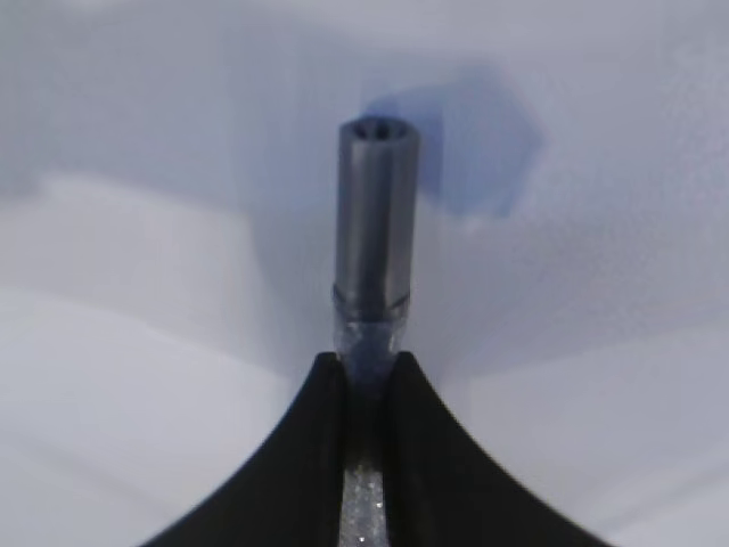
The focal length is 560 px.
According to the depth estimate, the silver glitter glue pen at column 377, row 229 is 87 mm from the camera.
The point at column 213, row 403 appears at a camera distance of 139 mm.
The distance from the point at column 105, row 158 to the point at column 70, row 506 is 134 mm.
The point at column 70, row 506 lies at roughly 176 mm from the camera.
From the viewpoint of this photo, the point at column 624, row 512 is 165 mm away.
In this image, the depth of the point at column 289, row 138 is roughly 92 mm.
